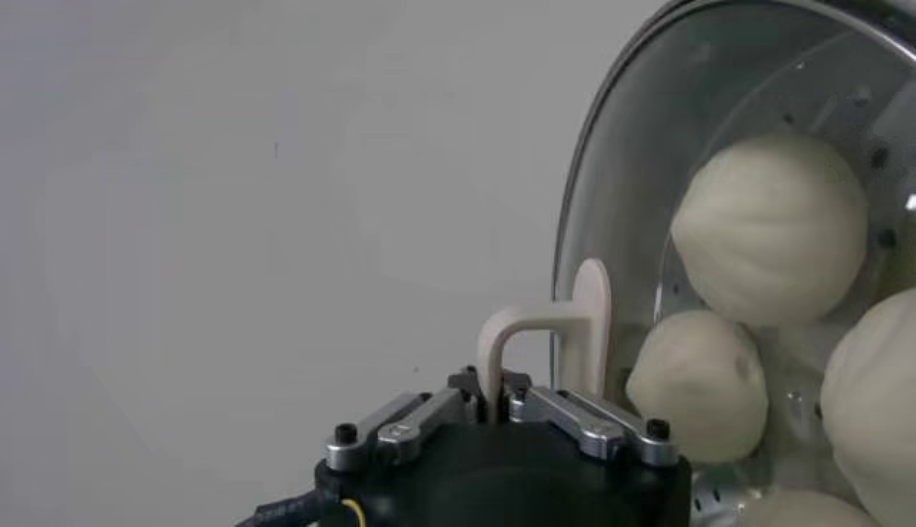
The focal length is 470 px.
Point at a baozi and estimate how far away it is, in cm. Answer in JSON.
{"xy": [772, 226], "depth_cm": 17.5}
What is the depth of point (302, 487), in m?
0.499
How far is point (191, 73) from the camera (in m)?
0.451
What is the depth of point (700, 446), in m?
0.234
